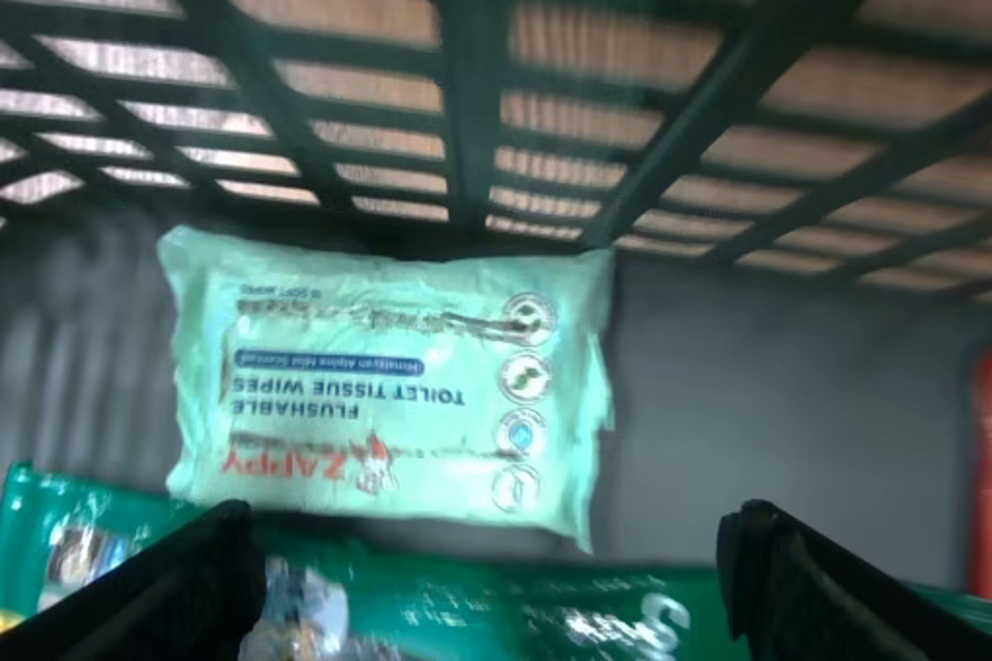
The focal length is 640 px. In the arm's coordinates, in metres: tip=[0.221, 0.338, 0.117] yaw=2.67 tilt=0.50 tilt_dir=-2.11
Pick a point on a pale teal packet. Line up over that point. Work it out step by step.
Pale teal packet: pixel (392, 381)
Where the gripper would land: (486, 447)
Error right in the image ≈ -0.026 m
Error up in the image ≈ 0.018 m
Image right, in the arm's axes = (cos(yaw), sin(yaw)) = (cos(2.67), sin(2.67)) = (-0.891, 0.454)
Image up, in the arm's axes = (-sin(yaw), cos(yaw)) = (-0.454, -0.891)
Move = error right × image right + error up × image up = -0.026 × (-0.891, 0.454) + 0.018 × (-0.454, -0.891) = (0.015, -0.028) m
Goal = tip + move = (0.221, 0.338) + (0.015, -0.028) = (0.236, 0.310) m
Distance to move = √(0.015² + (-0.028)²) = 0.032 m
Lined up to begin with (within 0.02 m)? 0.032 ≥ 0.02, so no
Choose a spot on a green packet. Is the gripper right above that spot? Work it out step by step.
Green packet: pixel (441, 609)
Where the gripper would land: (486, 447)
Error right in the image ≈ -0.012 m
Error up in the image ≈ -0.044 m
Image right, in the arm's axes = (cos(yaw), sin(yaw)) = (cos(2.67), sin(2.67)) = (-0.891, 0.454)
Image up, in the arm's axes = (-sin(yaw), cos(yaw)) = (-0.454, -0.891)
Move = error right × image right + error up × image up = -0.012 × (-0.891, 0.454) + (-0.044) × (-0.454, -0.891) = (0.031, 0.034) m
Goal = tip + move = (0.221, 0.338) + (0.031, 0.034) = (0.252, 0.372) m
Distance to move = √(0.031² + 0.034²) = 0.046 m
Lined up (within 0.02 m)? 0.046 ≥ 0.02, so no
